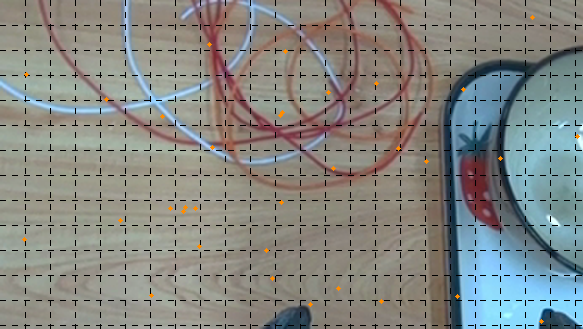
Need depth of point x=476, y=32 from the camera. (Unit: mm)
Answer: Around 448 millimeters.
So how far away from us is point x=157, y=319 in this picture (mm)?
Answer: Around 375 millimeters.
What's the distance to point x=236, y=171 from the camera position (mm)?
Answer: Around 403 millimeters.
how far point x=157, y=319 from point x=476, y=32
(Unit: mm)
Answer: Around 252 millimeters.
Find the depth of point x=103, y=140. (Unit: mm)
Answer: Around 400 millimeters.
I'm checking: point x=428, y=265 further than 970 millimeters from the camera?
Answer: Nope.
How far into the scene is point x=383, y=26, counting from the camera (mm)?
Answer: Around 442 millimeters.
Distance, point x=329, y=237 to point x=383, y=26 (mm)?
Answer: Around 134 millimeters.
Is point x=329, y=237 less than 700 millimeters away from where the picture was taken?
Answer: Yep.
